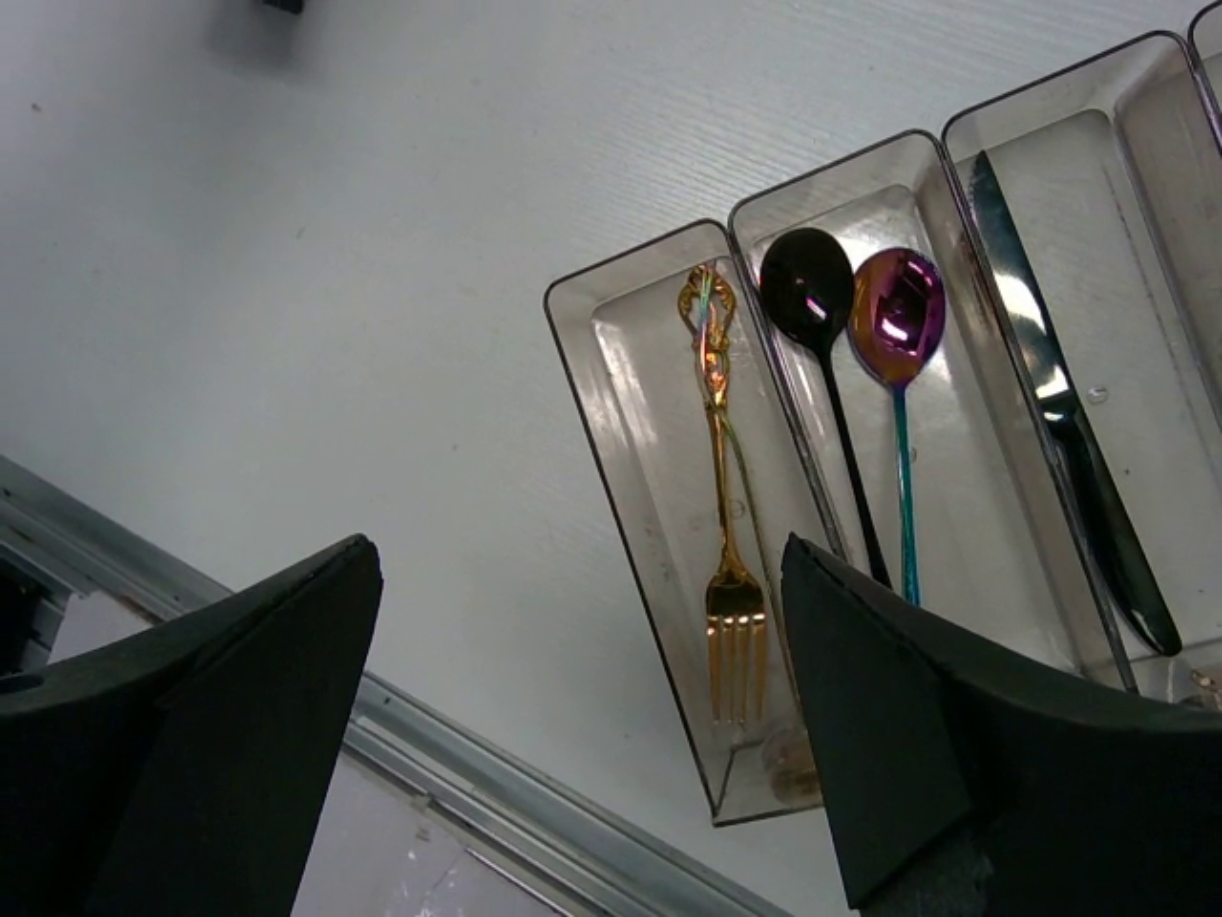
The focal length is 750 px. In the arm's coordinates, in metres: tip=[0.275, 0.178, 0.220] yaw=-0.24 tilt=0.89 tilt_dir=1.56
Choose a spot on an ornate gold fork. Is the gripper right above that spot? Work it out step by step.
Ornate gold fork: pixel (726, 554)
Going straight down, the gripper lands at: (718, 491)
Offset right in the image ≈ 0.004 m
Offset up in the image ≈ -0.029 m
Image right, in the arm's axes = (cos(yaw), sin(yaw)) = (cos(-0.24), sin(-0.24)) = (0.971, -0.238)
Image up, in the arm's axes = (-sin(yaw), cos(yaw)) = (0.238, 0.971)
Move = offset right * image right + offset up * image up = 0.004 * (0.971, -0.238) + (-0.029) * (0.238, 0.971) = (-0.003, -0.029) m
New position = tip + move = (0.275, 0.178) + (-0.003, -0.029) = (0.272, 0.149) m
Length of the move = sqrt((-0.003)^2 + (-0.029)^2) = 0.029 m
Lined up (within 0.02 m)? 0.029 >= 0.02, so no
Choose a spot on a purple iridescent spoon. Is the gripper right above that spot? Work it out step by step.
Purple iridescent spoon: pixel (900, 316)
Going straight down, the gripper lands at: (718, 491)
Offset right in the image ≈ 0.076 m
Offset up in the image ≈ 0.075 m
Image right, in the arm's axes = (cos(yaw), sin(yaw)) = (cos(-0.24), sin(-0.24)) = (0.971, -0.238)
Image up, in the arm's axes = (-sin(yaw), cos(yaw)) = (0.238, 0.971)
Move = offset right * image right + offset up * image up = 0.076 * (0.971, -0.238) + 0.075 * (0.238, 0.971) = (0.092, 0.055) m
New position = tip + move = (0.275, 0.178) + (0.092, 0.055) = (0.367, 0.233) m
Length of the move = sqrt(0.092^2 + 0.055^2) = 0.107 m
Lined up (within 0.02 m)? 0.107 >= 0.02, so no
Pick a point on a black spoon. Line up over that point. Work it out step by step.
Black spoon: pixel (812, 287)
Going straight down, the gripper lands at: (718, 491)
Offset right in the image ≈ 0.041 m
Offset up in the image ≈ 0.089 m
Image right, in the arm's axes = (cos(yaw), sin(yaw)) = (cos(-0.24), sin(-0.24)) = (0.971, -0.238)
Image up, in the arm's axes = (-sin(yaw), cos(yaw)) = (0.238, 0.971)
Move = offset right * image right + offset up * image up = 0.041 * (0.971, -0.238) + 0.089 * (0.238, 0.971) = (0.061, 0.077) m
New position = tip + move = (0.275, 0.178) + (0.061, 0.077) = (0.336, 0.255) m
Length of the move = sqrt(0.061^2 + 0.077^2) = 0.098 m
Lined up already (within 0.02 m)? 0.098 >= 0.02, so no
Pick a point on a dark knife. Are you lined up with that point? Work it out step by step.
Dark knife: pixel (1060, 421)
Going straight down, the gripper lands at: (718, 491)
Offset right in the image ≈ 0.142 m
Offset up in the image ≈ 0.034 m
Image right, in the arm's axes = (cos(yaw), sin(yaw)) = (cos(-0.24), sin(-0.24)) = (0.971, -0.238)
Image up, in the arm's axes = (-sin(yaw), cos(yaw)) = (0.238, 0.971)
Move = offset right * image right + offset up * image up = 0.142 * (0.971, -0.238) + 0.034 * (0.238, 0.971) = (0.146, -0.001) m
New position = tip + move = (0.275, 0.178) + (0.146, -0.001) = (0.421, 0.177) m
Length of the move = sqrt(0.146^2 + (-0.001)^2) = 0.146 m
Lined up (within 0.02 m)? 0.146 >= 0.02, so no
